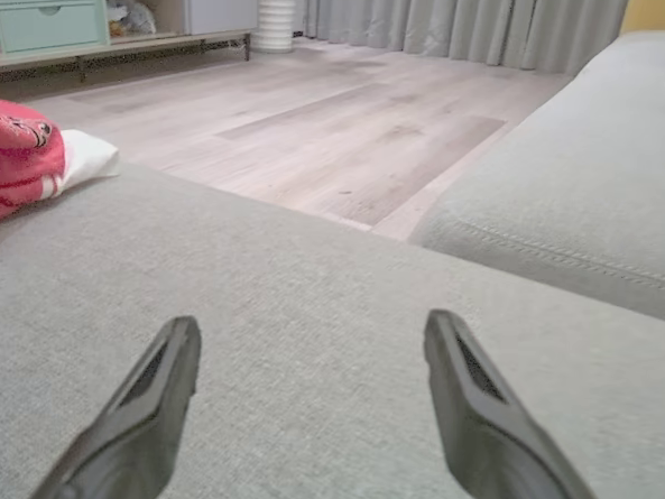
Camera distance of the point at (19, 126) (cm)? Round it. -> 33
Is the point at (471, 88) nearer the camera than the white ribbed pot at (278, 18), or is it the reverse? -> point at (471, 88)
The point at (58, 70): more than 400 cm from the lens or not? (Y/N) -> N
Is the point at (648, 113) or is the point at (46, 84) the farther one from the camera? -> point at (46, 84)
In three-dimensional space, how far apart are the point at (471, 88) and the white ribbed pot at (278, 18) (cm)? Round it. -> 120
